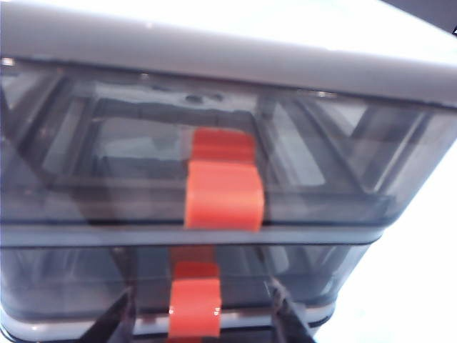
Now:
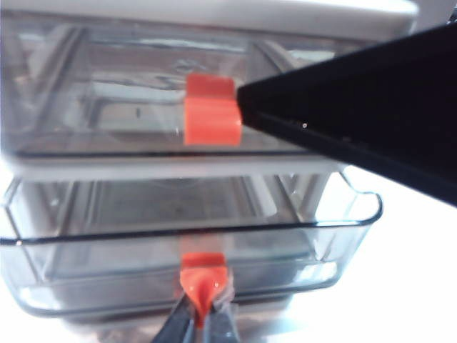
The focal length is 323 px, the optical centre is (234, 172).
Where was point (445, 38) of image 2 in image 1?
moved
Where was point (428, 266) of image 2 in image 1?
[445, 298]
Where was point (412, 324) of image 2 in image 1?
out of view
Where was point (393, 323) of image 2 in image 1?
out of view
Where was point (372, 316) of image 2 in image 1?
out of view
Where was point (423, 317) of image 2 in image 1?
out of view
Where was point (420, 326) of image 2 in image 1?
out of view
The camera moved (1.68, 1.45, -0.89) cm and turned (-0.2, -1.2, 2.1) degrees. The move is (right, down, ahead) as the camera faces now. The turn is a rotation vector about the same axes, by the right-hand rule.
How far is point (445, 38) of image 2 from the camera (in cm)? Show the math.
Match in image 1: it moved, so can't triangulate
Depth by eye ~ 7.1 cm
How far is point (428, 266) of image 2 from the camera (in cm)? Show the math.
Match in image 1: (445, 298)
Lens distortion: small
With the camera's turn undone = (445, 298) rotated by (0.2, 1.2, -2.1) degrees = (459, 290)
Disparity in x = 459 - 428 = 31 px
Pixels from centre = 459 - 234 = 225 px
Depth = (focal length * move right - pixels from centre * move ahead) / disparity = (323 * 1.68 - 225 * (-0.89)) / 31 = (542.64 - (-200.25)) / 31 = 742.89 / 31 = 24.0 cm
